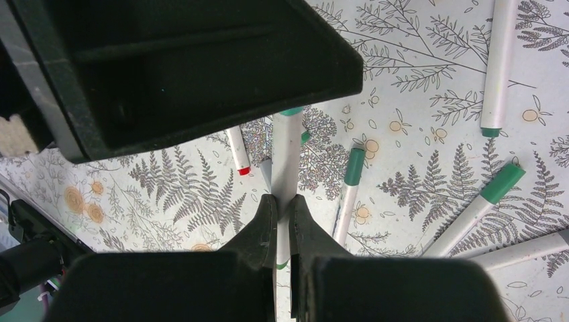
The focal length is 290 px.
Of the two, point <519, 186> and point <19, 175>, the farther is point <19, 175>.
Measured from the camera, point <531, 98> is 197 mm away.
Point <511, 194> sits 214 mm from the camera.
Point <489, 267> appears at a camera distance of 223 mm.
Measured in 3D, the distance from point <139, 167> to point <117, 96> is 297 mm.
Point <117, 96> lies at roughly 73 mm from the camera.
